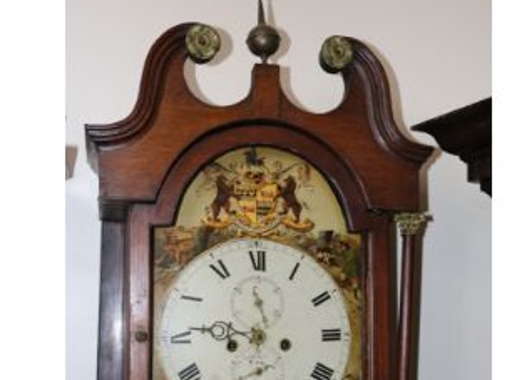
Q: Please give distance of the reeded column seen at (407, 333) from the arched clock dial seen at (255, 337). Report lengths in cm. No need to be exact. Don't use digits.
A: Twenty-five centimetres.
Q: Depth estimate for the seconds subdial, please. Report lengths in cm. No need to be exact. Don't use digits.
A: One hundred seventy centimetres.
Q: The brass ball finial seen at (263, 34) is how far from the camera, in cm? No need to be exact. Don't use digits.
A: One hundred seventy-one centimetres.
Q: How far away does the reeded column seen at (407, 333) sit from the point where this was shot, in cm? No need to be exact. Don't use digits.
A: One hundred seventy-six centimetres.
